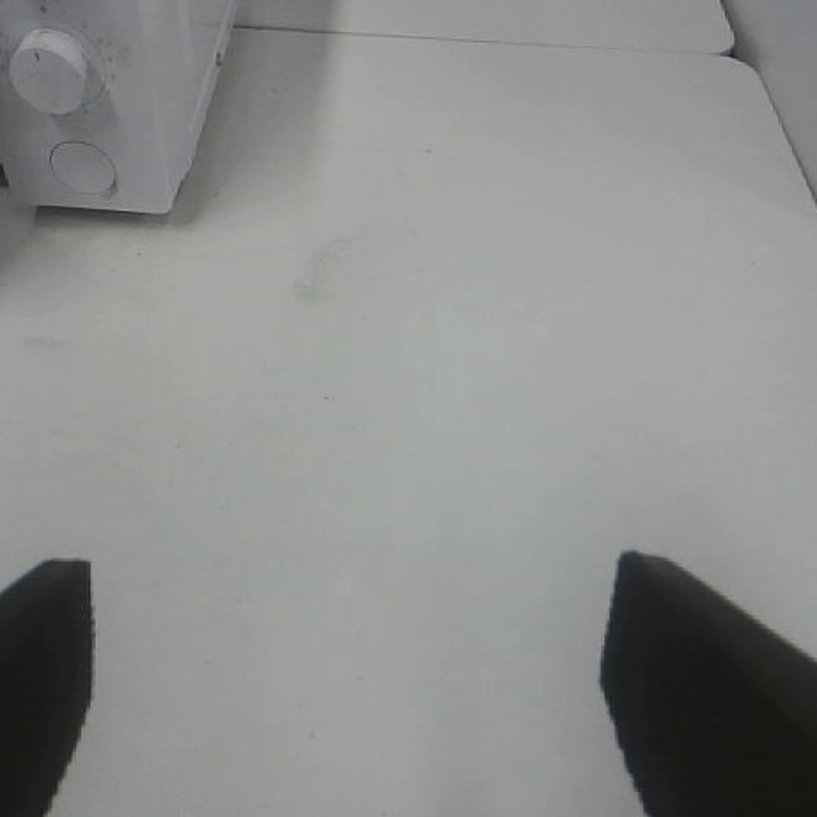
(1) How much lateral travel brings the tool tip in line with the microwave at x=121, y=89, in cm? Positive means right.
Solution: -11.0
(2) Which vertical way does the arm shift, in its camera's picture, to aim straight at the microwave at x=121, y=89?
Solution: up
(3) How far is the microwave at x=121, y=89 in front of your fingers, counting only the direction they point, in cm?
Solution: 38.3
